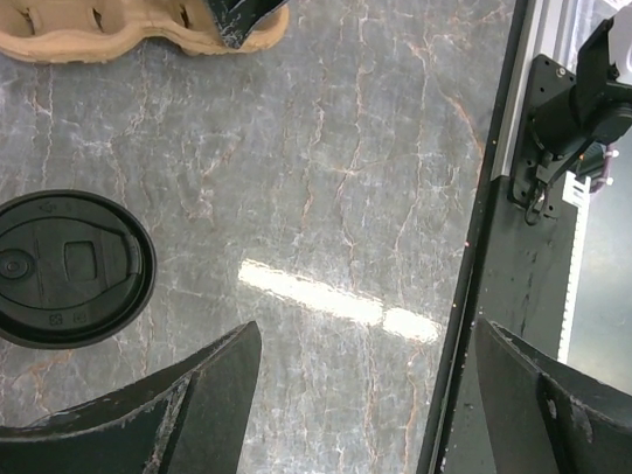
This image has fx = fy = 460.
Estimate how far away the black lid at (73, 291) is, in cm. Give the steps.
Physical span ≈ 8.4 cm
Endpoints: (73, 190), (73, 347)
Apparent span = 347 − 190 = 157 px
Distance = focal length × physical span / apparent span = 460 × 8.4 / 157 = 24.6 cm
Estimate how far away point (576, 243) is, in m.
0.531
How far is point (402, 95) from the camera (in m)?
0.468
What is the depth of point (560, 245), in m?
0.518
